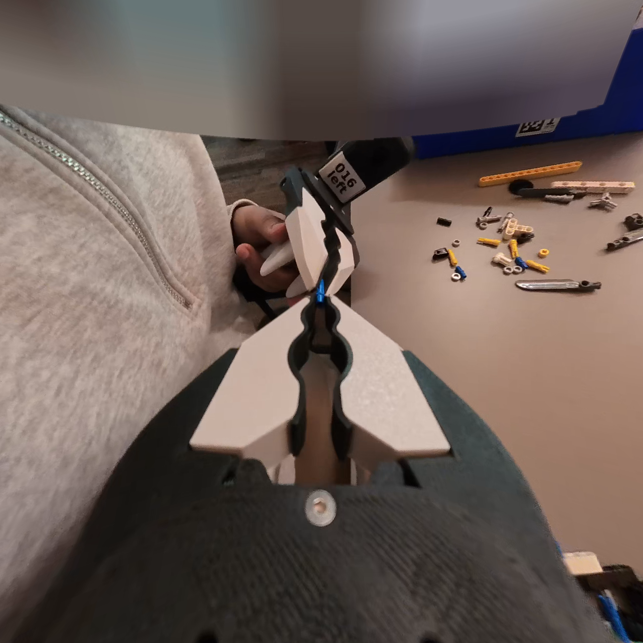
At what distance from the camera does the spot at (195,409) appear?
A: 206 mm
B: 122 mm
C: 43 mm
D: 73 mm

D

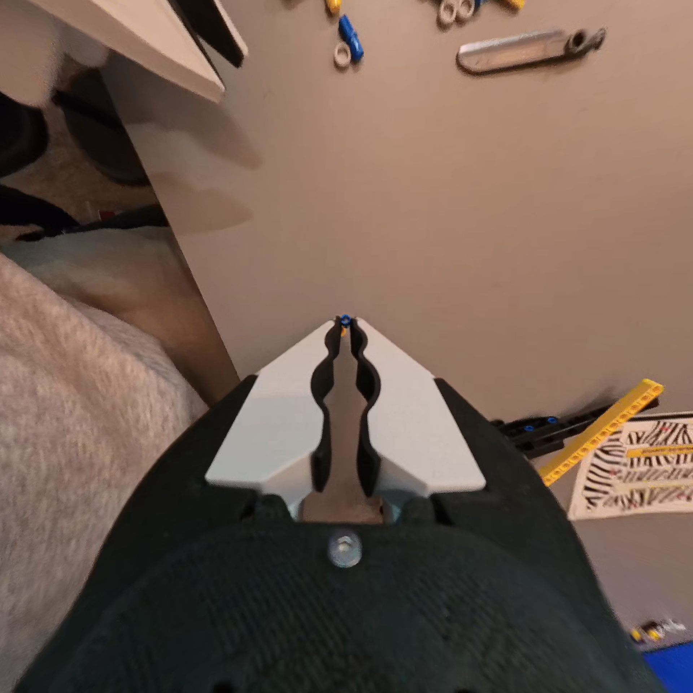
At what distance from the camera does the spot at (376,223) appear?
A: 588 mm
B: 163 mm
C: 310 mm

B

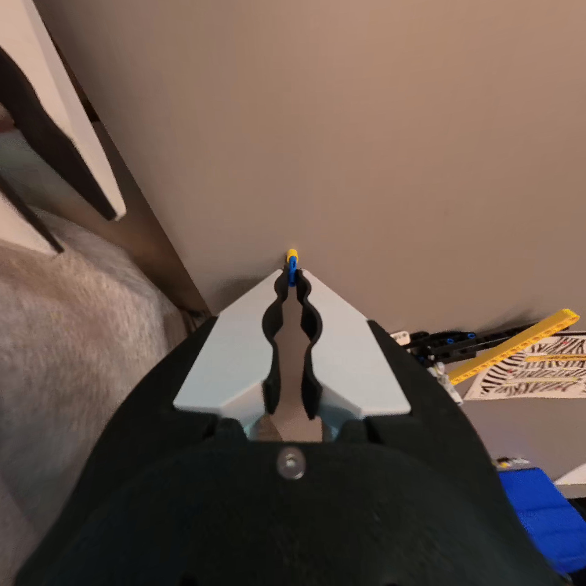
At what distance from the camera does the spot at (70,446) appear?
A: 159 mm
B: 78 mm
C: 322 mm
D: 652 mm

A

